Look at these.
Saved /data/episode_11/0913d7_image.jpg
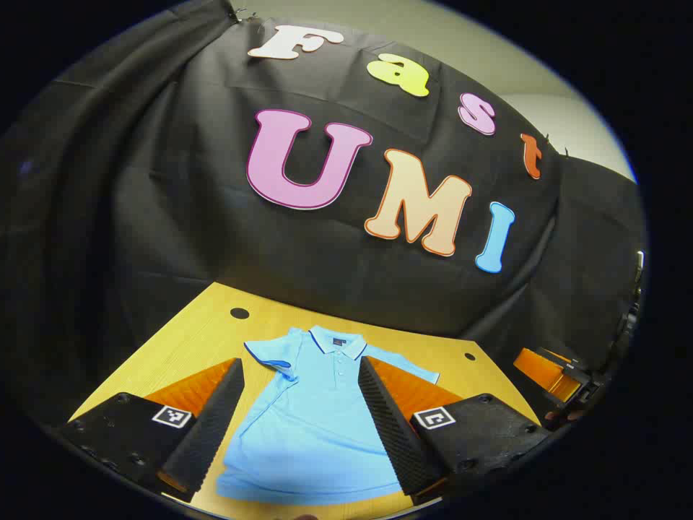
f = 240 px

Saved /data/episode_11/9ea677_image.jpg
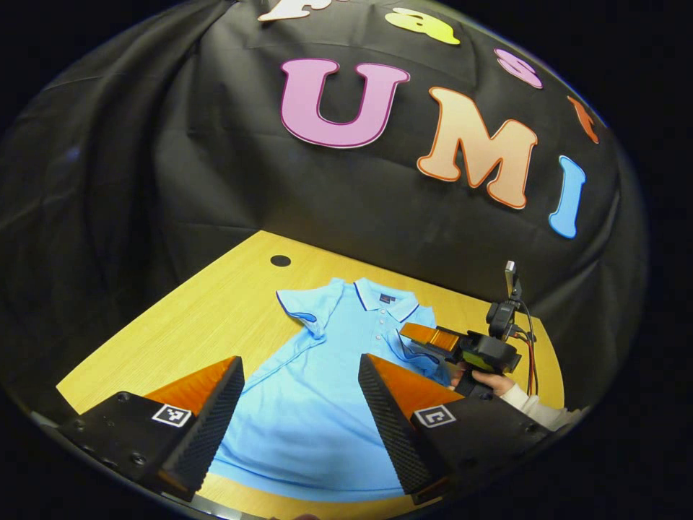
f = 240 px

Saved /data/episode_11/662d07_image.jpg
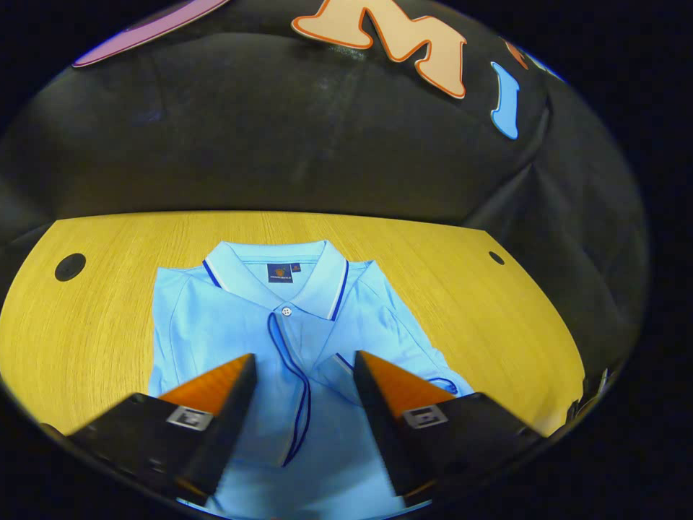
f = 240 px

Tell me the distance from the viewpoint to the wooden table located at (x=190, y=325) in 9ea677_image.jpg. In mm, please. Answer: 327
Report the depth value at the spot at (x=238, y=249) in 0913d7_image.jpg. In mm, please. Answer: 603
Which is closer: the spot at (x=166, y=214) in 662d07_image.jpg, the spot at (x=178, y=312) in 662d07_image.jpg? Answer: spot at (x=178, y=312) in 662d07_image.jpg
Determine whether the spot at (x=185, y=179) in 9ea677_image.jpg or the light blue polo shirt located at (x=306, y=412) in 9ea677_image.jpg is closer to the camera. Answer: light blue polo shirt located at (x=306, y=412) in 9ea677_image.jpg
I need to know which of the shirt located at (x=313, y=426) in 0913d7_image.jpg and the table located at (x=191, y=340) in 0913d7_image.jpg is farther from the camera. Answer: table
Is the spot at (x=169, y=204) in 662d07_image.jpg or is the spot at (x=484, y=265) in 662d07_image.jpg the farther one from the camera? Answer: spot at (x=484, y=265) in 662d07_image.jpg
